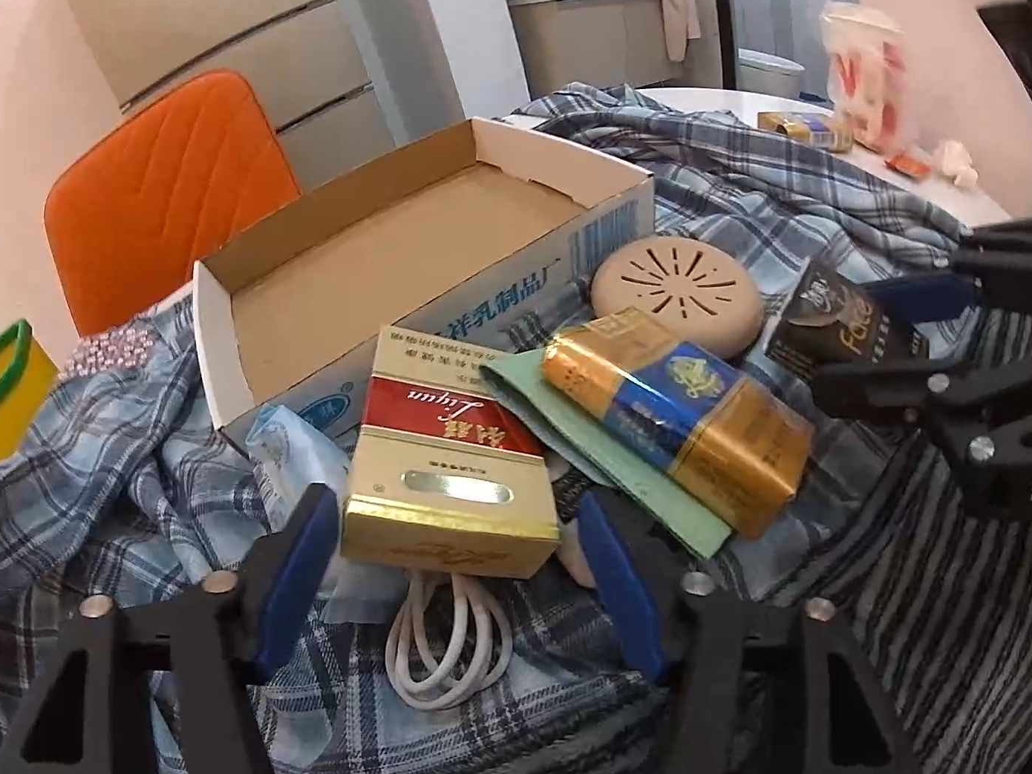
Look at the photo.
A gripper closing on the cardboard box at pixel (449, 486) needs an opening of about 54 millimetres.
